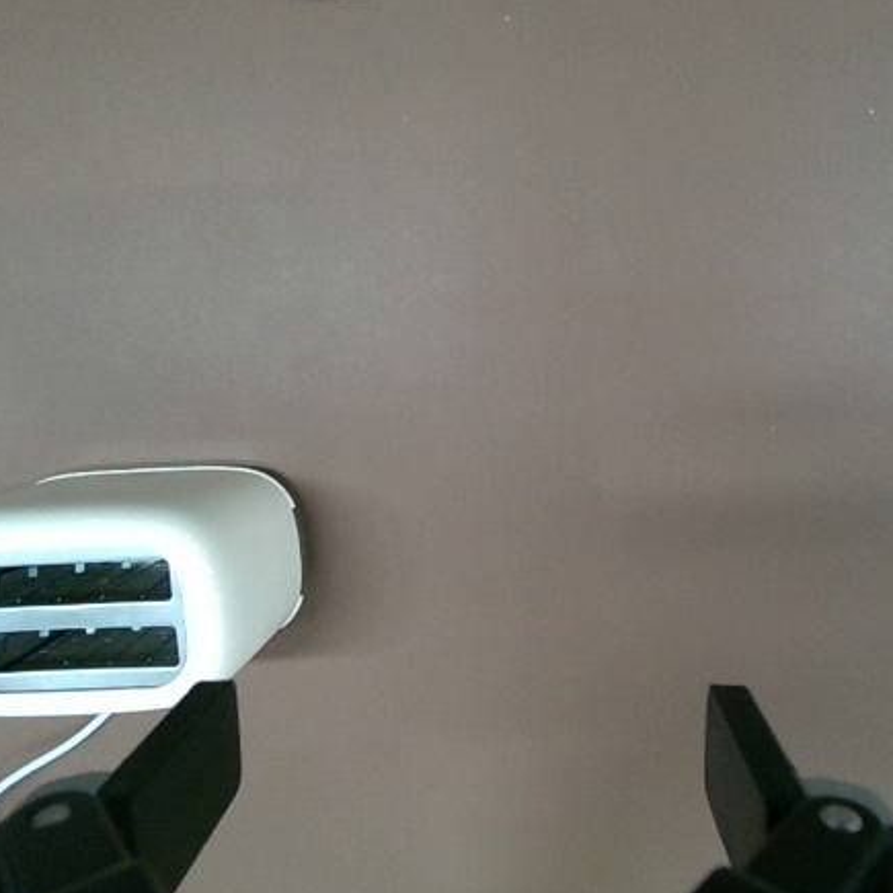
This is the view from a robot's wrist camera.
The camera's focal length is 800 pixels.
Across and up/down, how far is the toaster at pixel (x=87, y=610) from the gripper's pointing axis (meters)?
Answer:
left by 0.267 m, down by 0.081 m
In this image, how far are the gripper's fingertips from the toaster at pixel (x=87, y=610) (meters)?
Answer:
0.435 m
